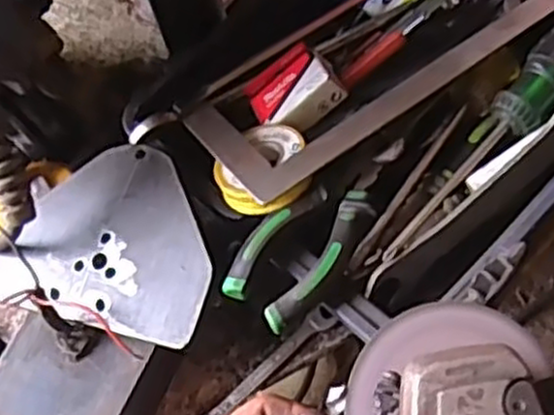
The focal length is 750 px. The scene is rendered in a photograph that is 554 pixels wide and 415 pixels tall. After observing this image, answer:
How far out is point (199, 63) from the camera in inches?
19.30

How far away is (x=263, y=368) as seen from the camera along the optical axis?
463 millimetres

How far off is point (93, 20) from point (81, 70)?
4.6 centimetres

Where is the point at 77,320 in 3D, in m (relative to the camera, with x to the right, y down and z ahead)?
(-0.110, 0.063, 0.434)

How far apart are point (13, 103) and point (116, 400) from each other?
19.0 cm

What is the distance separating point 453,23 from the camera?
1.520 feet

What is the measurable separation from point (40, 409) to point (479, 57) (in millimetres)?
311

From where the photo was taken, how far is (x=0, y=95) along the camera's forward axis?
0.46 metres

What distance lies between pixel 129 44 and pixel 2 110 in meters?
0.14

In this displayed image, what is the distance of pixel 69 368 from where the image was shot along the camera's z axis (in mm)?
434

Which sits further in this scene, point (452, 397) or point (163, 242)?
point (163, 242)

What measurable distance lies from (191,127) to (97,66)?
0.560 feet

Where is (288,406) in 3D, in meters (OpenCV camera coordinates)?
(0.006, 0.095, 0.362)

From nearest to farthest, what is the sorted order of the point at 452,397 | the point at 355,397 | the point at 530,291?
the point at 452,397 < the point at 355,397 < the point at 530,291

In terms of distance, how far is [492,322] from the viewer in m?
0.32

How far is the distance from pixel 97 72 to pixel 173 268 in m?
0.23

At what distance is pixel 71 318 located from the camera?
0.43 meters

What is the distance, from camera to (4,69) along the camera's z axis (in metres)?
0.34

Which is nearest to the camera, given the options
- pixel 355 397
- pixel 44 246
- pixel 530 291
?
pixel 355 397

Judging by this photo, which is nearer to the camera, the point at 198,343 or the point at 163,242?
the point at 163,242

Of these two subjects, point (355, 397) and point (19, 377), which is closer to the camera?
point (355, 397)

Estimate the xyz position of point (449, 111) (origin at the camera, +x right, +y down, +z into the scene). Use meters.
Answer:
(0.101, -0.056, 0.434)

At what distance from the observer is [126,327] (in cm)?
41.7
